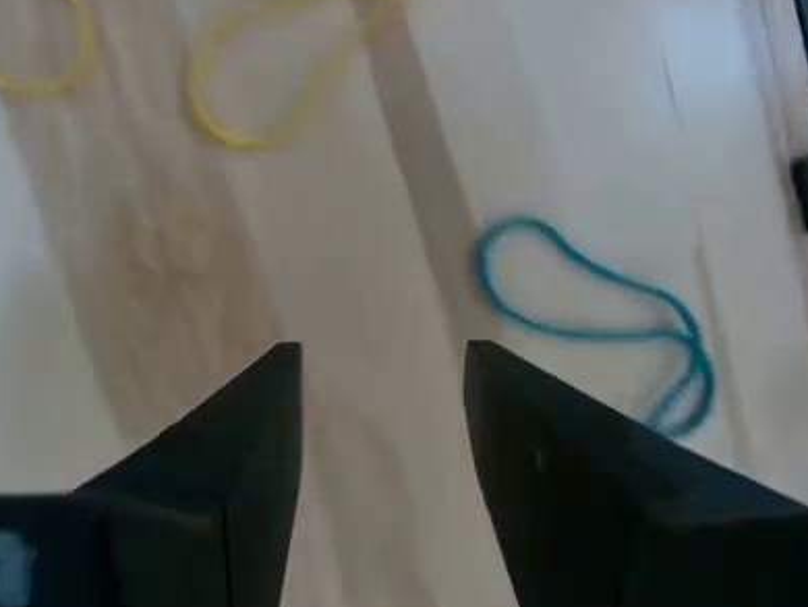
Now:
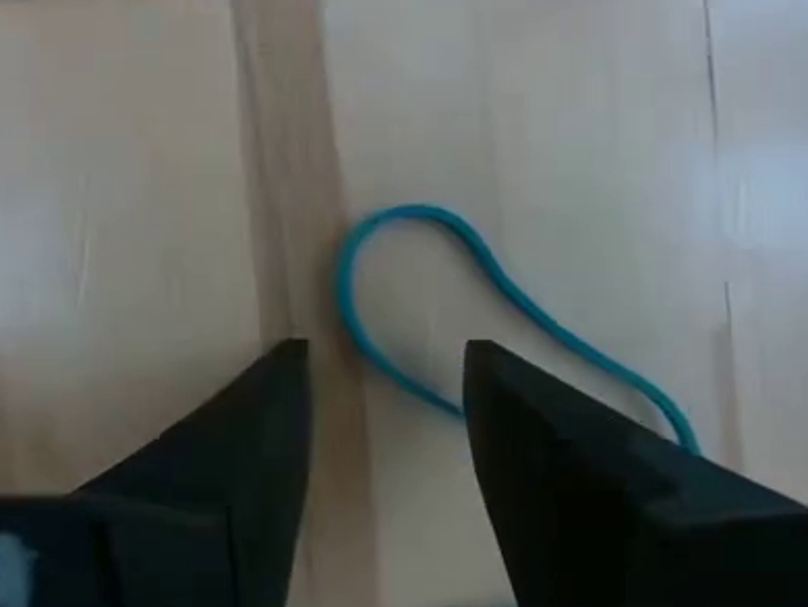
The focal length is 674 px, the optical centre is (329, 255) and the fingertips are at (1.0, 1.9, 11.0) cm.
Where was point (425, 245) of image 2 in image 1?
[526, 239]
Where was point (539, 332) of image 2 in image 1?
[596, 275]
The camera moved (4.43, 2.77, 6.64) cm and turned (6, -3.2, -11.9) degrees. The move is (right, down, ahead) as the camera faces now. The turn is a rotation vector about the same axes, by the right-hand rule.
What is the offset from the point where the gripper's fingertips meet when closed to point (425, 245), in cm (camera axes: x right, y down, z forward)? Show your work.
In image 1: (526, 239)
Lens distortion: small
Corrected for the turn = (526, 239) rotated by (-6, 3.2, 11.9) degrees = (560, 356)
Disparity in x = 560 - 425 = 135 px
Pixels from centre = 560 - 329 = 231 px
Depth = (focal length × move right - pixels from centre × move ahead) / disparity = (674 × 4.43 - 231 × 6.64) / 135 = (2985.82 - 1533.84) / 135 = 1451.98 / 135 = 10.8 cm
Right of the camera = (x - centre x) × depth / focal length = (425 - 329) × 10.8 / 674 = 1.5 cm
Down from the camera = (y - centre y) × depth / focal length = (245 - 255) × 10.8 / 674 = -0.2 cm
Offset = (right, down, depth) - fingertips = (1.5, -0.2, 10.8) - (1.0, 1.9, 11.0) = (0.5, -2.1, -0.2) cm
If I closed now, would that point be between the fingertips? no
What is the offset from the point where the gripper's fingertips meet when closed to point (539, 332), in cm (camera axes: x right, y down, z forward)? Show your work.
In image 1: (596, 275)
Lens distortion: small
Corrected for the turn = (596, 275) rotated by (-6, 3.2, 11.9) degrees = (626, 408)
Disparity in x = 626 - 539 = 87 px
Pixels from centre = 626 - 329 = 297 px
Depth = (focal length × move right - pixels from centre × move ahead) / disparity = (674 × 4.43 - 297 × 6.64) / 87 = (2985.82 - 1972.08) / 87 = 1013.74 / 87 = 11.7 cm
Right of the camera = (x - centre x) × depth / focal length = (539 - 329) × 11.7 / 674 = 3.6 cm
Down from the camera = (y - centre y) × depth / focal length = (332 - 255) × 11.7 / 674 = 1.3 cm
Offset = (right, down, depth) - fingertips = (3.6, 1.3, 11.7) - (1.0, 1.9, 11.0) = (2.6, -0.6, 0.7) cm
If I closed now, would that point be between the fingertips? maybe
